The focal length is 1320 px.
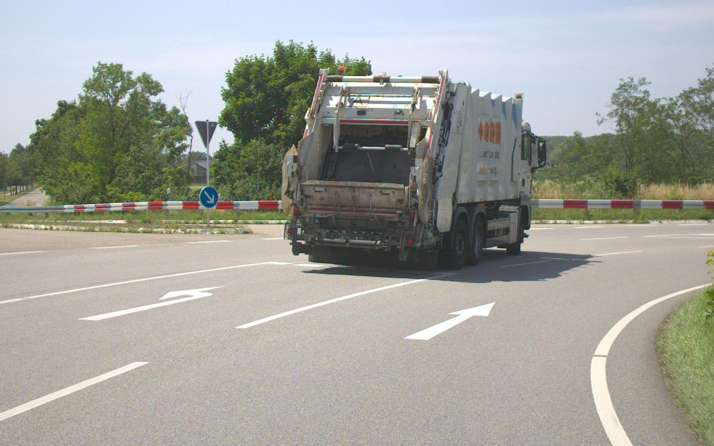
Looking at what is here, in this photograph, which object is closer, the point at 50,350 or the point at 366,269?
the point at 50,350

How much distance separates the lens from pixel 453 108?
76.1ft

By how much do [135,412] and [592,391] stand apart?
371cm

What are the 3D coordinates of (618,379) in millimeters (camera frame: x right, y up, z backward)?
(2202, -1312, -11135)

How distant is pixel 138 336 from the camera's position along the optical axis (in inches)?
516

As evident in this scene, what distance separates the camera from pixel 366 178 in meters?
23.6

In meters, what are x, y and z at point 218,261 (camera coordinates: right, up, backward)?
(-2.56, -0.70, -24.23)

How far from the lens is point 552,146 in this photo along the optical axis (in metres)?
30.4

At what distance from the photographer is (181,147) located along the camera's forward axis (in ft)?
223

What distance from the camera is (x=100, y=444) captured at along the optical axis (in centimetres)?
776

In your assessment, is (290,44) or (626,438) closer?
(626,438)

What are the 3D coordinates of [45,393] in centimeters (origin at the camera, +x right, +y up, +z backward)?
(-228, -124, -964)

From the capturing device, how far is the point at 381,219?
22.4 meters

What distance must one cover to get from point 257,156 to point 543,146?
3834 centimetres

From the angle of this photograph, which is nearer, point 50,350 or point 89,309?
point 50,350

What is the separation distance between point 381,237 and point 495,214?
14.7ft

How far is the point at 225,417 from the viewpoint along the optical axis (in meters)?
8.79

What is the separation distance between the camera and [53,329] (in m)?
13.6

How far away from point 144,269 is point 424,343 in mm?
9562

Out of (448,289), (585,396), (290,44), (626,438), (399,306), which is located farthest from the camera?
(290,44)

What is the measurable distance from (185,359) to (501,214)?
56.7ft

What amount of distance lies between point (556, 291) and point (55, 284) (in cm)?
752

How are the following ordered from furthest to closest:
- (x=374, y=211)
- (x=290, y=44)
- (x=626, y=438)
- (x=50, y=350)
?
(x=290, y=44) → (x=374, y=211) → (x=50, y=350) → (x=626, y=438)
